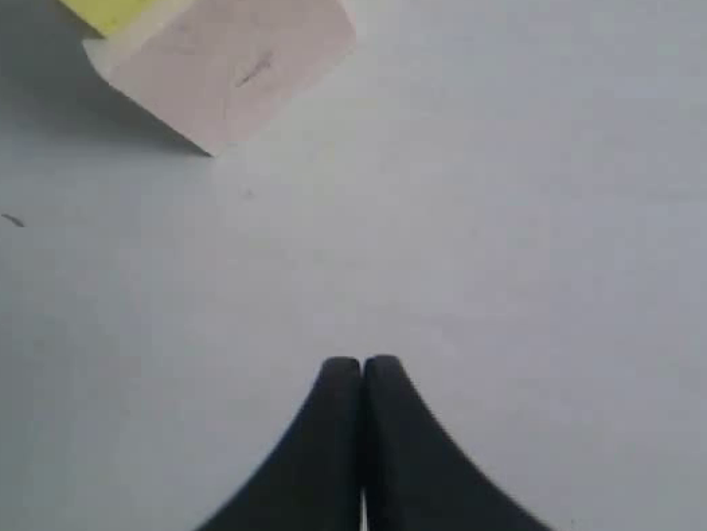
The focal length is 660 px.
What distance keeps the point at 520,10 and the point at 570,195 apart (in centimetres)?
7.8

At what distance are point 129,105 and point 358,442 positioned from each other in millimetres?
248

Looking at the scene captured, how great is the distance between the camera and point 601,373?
0.23 meters

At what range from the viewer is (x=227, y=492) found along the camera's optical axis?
25.4cm

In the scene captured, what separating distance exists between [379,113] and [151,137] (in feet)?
0.34

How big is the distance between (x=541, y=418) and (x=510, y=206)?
0.247 ft

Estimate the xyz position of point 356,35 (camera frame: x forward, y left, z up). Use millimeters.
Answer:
(273, -1, 96)

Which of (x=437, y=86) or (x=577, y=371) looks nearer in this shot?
(x=577, y=371)

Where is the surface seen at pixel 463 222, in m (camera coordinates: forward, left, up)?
(0.247, -0.041, 0.016)

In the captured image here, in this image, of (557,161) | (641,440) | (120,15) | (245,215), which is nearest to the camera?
(120,15)

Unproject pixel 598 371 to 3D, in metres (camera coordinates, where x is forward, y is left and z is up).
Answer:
(0.227, -0.082, -0.035)

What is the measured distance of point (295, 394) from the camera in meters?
0.25

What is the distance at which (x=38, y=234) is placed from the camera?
29.8 centimetres

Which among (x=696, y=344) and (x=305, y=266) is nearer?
(x=696, y=344)

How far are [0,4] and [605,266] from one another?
0.31 m

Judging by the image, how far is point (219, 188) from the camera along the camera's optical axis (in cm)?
27.7

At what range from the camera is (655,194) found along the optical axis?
23.1cm

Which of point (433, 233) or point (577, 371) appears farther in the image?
point (433, 233)

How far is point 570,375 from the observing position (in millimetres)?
229

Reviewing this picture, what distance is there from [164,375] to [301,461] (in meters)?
0.20

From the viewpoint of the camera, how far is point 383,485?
0.08 m

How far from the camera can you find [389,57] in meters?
0.27

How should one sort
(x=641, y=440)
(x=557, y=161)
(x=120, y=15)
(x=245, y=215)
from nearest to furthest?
(x=120, y=15) → (x=641, y=440) → (x=557, y=161) → (x=245, y=215)
